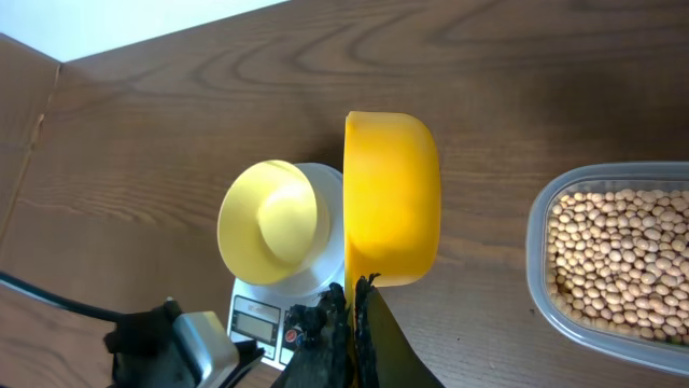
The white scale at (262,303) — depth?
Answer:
38.6cm
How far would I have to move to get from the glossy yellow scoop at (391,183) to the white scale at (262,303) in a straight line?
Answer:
32.6cm
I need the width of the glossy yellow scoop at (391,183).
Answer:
3.0cm
